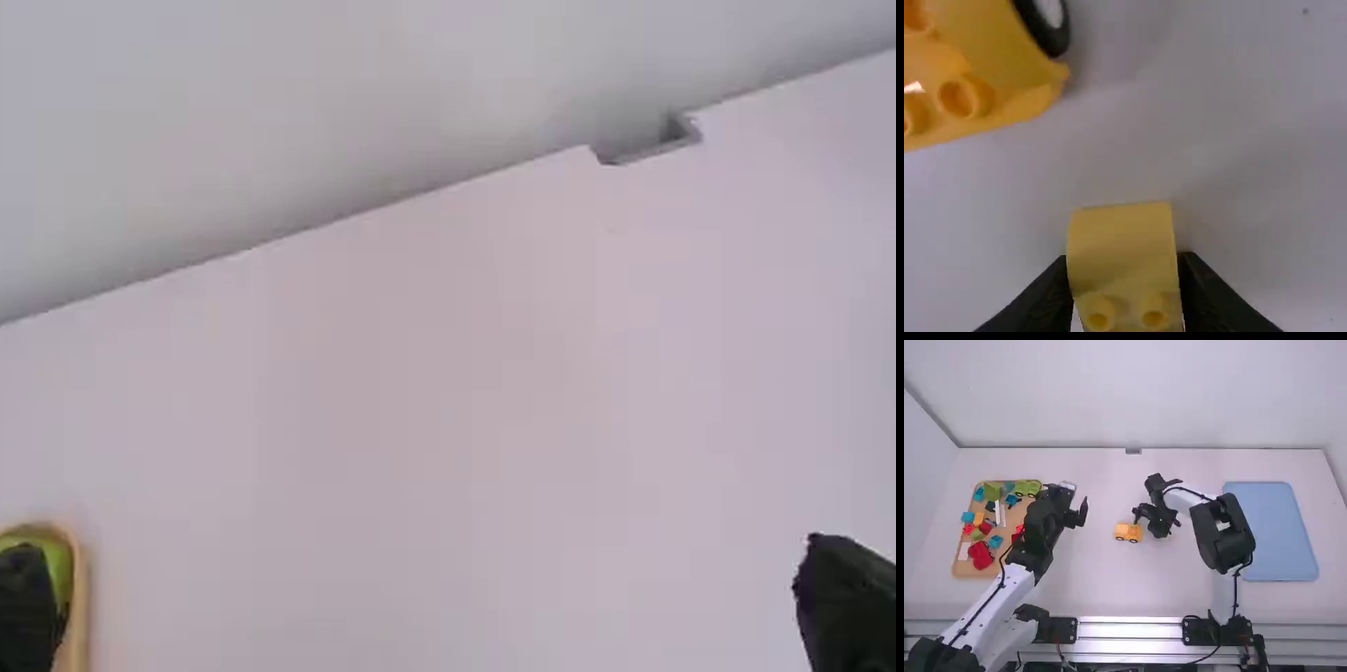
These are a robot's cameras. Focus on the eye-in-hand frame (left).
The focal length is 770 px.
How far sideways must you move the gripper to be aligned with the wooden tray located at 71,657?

Left by 15 cm.

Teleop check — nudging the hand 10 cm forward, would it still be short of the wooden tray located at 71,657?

Yes.

